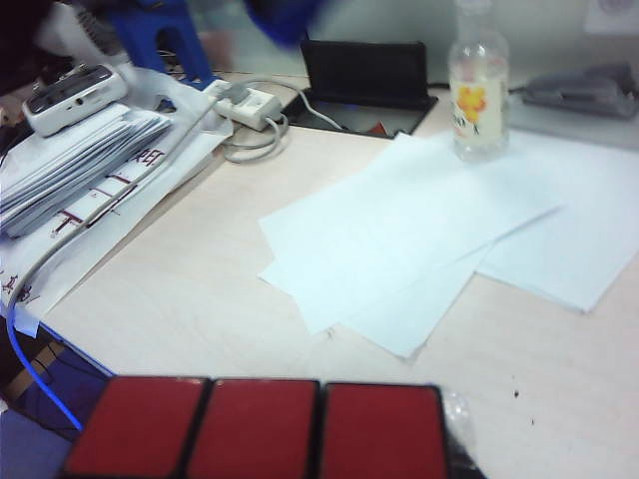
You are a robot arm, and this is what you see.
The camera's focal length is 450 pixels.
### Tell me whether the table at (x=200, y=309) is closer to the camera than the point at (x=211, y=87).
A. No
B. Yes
B

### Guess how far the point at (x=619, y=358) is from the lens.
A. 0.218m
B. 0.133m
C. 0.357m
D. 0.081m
C

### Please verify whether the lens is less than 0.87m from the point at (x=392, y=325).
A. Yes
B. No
A

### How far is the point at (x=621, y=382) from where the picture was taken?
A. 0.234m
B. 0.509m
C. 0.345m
C

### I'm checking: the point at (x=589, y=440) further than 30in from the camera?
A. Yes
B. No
B

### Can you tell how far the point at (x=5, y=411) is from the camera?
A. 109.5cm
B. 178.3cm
A

